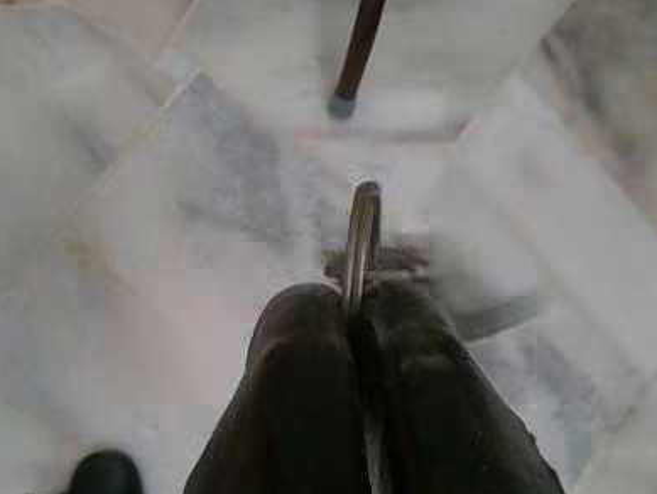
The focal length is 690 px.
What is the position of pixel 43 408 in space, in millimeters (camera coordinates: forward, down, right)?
(638, 153, -272)

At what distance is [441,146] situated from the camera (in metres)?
0.720

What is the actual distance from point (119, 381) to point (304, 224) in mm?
238

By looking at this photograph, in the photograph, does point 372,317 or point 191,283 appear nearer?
point 372,317

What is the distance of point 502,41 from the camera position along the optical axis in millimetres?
746

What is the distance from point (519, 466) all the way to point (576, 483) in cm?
70.0

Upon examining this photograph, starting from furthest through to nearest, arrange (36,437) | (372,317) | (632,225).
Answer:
1. (632,225)
2. (36,437)
3. (372,317)

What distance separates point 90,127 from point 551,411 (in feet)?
1.800

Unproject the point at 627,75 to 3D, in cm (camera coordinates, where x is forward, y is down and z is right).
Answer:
(75.6, -18.9, 33.0)

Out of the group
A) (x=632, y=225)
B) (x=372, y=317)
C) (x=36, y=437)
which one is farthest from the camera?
(x=632, y=225)

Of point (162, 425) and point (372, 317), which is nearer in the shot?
point (372, 317)

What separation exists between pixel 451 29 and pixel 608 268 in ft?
1.000

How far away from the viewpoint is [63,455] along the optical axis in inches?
24.95

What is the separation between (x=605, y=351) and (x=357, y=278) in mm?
682

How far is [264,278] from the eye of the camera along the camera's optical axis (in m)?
0.679

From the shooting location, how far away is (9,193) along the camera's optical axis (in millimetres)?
665

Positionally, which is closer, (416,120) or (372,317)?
(372,317)

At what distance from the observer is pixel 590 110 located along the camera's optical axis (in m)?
0.744

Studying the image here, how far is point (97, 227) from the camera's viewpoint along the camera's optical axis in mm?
669

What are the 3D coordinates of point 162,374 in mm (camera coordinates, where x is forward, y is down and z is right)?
(654, 124, -161)

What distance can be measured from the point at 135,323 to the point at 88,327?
4.5 centimetres

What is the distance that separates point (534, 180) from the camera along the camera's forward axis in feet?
2.379

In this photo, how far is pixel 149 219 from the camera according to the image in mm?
676
